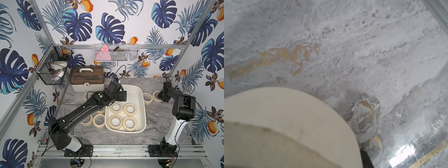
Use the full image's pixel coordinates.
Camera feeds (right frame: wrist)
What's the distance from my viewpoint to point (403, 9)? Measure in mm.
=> Roughly 88 mm.
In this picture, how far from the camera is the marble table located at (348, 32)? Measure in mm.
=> Close to 92 mm.
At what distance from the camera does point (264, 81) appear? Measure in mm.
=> Looks like 99 mm.
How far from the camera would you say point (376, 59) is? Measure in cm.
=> Point (376, 59) sits about 9.0 cm away.
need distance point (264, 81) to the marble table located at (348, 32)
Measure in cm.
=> About 6.9 cm.
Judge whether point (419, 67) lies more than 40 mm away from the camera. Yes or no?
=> yes
